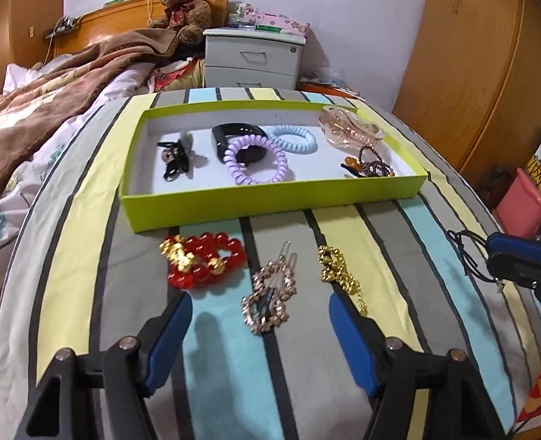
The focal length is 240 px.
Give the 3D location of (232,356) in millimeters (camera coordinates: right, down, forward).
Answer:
(-20, 73, 113)

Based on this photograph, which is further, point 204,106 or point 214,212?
point 204,106

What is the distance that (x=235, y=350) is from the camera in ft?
0.381

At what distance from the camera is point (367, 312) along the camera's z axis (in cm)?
14.1

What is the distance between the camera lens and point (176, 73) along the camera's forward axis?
2.525 ft

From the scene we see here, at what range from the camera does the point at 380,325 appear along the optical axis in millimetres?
135

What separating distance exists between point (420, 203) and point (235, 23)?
117.9cm

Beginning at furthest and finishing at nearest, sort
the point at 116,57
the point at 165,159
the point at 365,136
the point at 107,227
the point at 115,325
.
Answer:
the point at 116,57, the point at 365,136, the point at 165,159, the point at 107,227, the point at 115,325

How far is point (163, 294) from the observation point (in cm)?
13.0

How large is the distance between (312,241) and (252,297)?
64 mm

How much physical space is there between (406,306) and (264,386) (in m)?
0.113

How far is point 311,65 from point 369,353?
1465 mm

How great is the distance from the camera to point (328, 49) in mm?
1097

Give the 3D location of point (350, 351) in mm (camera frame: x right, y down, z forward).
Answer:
(33, 52, 83)

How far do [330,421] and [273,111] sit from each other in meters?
0.304

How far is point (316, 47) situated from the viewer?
1097 millimetres

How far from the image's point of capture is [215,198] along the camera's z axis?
154mm

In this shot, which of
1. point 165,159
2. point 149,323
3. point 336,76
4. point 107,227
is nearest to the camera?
point 149,323

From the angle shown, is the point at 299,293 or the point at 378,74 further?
the point at 378,74

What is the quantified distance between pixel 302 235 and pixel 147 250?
0.365ft

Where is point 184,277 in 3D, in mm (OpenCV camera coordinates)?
(-48, 33, 128)

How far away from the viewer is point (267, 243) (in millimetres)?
168

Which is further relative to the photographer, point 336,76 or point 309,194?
point 336,76
